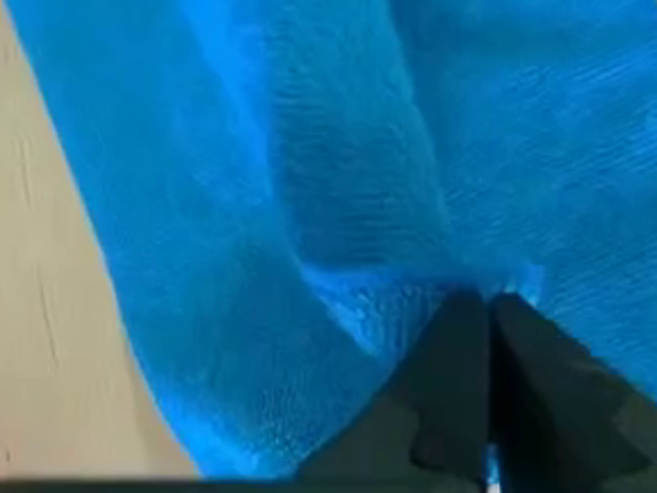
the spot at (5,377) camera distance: 194 millimeters
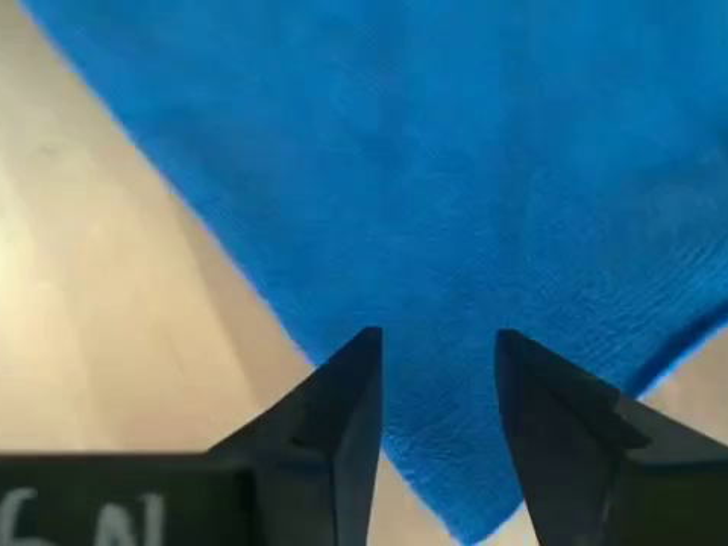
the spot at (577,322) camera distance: 116 millimeters
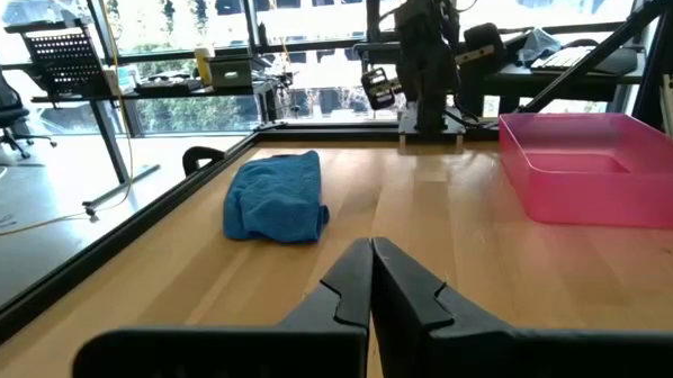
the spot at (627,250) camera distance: 359 millimeters
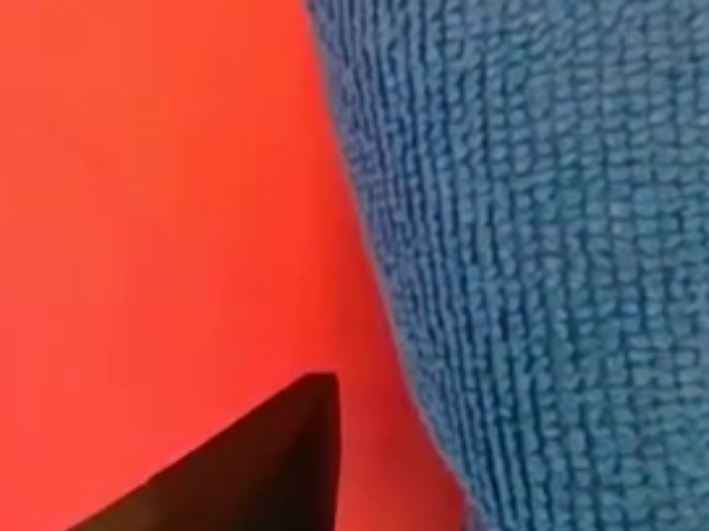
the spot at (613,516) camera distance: 76 millimeters
